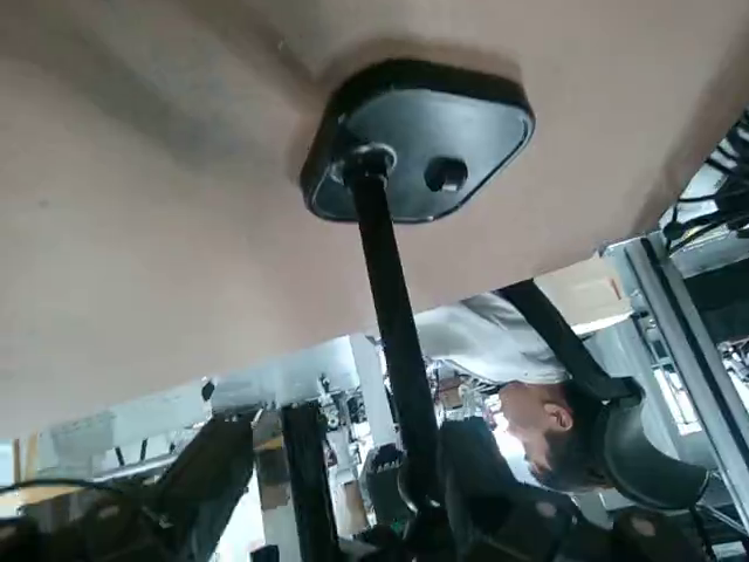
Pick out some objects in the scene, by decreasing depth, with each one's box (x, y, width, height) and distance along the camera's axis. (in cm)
- black office chair: [497, 281, 212, 229]; 80.1 cm
- black metal stand: [343, 148, 98, 360]; 25.2 cm

